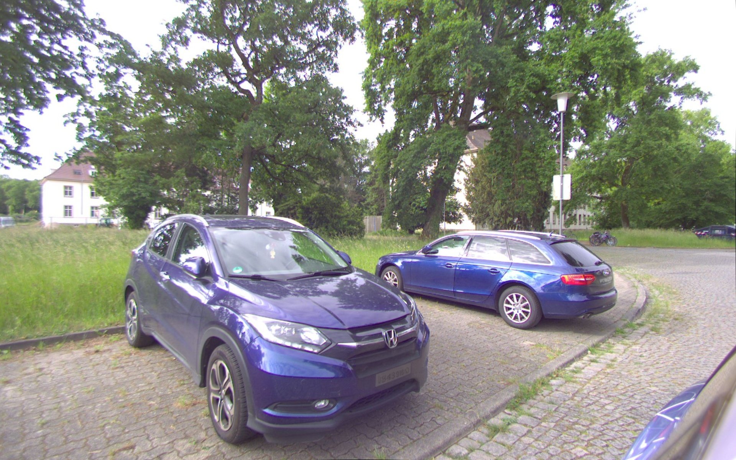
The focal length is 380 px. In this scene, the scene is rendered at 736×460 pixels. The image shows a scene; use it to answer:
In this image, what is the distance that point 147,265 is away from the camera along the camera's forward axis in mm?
4320

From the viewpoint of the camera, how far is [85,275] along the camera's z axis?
19.9 feet

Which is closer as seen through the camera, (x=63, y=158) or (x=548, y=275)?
(x=548, y=275)

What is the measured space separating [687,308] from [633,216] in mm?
46903

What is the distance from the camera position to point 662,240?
2948cm

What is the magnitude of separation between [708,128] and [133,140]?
83.5m

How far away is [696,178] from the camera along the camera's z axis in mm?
52457

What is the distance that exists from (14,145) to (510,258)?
88.6ft

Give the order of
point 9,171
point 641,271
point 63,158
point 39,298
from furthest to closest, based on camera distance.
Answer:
point 63,158 → point 9,171 → point 641,271 → point 39,298

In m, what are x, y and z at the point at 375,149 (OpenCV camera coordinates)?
(1.08, -6.17, 32.09)

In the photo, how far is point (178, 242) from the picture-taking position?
3.89 meters

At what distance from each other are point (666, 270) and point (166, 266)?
51.9 feet

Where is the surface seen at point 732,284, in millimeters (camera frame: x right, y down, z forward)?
(9546, 1464, 9837)

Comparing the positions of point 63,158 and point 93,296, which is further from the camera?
point 63,158

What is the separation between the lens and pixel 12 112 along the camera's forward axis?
19.8m

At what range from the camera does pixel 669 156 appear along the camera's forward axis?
43084 millimetres

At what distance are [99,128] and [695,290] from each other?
50.4 meters

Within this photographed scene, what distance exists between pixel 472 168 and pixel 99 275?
43760 mm

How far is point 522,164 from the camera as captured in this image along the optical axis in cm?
2064

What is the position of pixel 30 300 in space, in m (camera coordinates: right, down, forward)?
(-4.42, 0.96, 5.05)

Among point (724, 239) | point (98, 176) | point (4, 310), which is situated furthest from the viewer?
point (98, 176)

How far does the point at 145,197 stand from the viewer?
39.2 metres

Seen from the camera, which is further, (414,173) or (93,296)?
(414,173)
